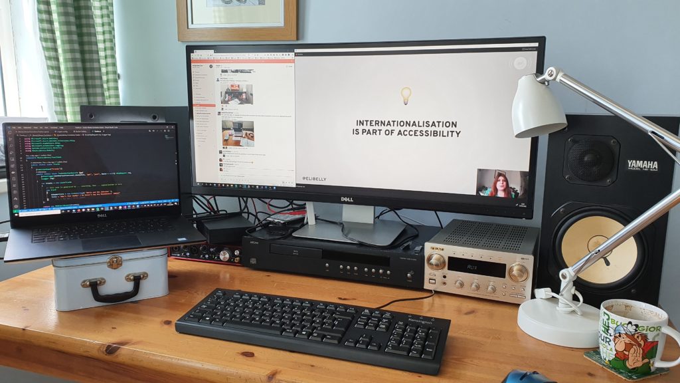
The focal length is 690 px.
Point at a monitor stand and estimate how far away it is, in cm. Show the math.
Position in the image: (352, 227)
Edge pixels: (295, 231), (403, 228)
Apparent span = √((403 - 295)² + (231 - 228)²) = 108 px
True span ≈ 24.8 cm
Depth = focal length × true span / apparent span = 690 × 24.8 / 108 = 158.4 cm
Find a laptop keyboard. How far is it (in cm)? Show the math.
Position in the image: (101, 229)
Edge pixels: (32, 236), (171, 225)
Apparent span = √((171 - 32)² + (236 - 225)²) = 139 px
True span ≈ 29.7 cm
Depth = focal length × true span / apparent span = 690 × 29.7 / 139 = 147.4 cm
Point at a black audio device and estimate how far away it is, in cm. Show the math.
Position in the image: (342, 258)
Edge pixels: (242, 253), (424, 262)
Apparent span = √((424 - 242)² + (262 - 253)²) = 182 px
True span ≈ 39.3 cm
Depth = focal length × true span / apparent span = 690 × 39.3 / 182 = 149.0 cm
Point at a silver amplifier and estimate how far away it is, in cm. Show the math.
Position in the image: (481, 260)
Edge pixels: (424, 258), (533, 262)
Apparent span = √((533 - 424)² + (262 - 258)²) = 109 px
True span ≈ 22.1 cm
Depth = focal length × true span / apparent span = 690 × 22.1 / 109 = 139.9 cm
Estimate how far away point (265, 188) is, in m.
1.60
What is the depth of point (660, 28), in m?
1.50
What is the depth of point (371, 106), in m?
1.50
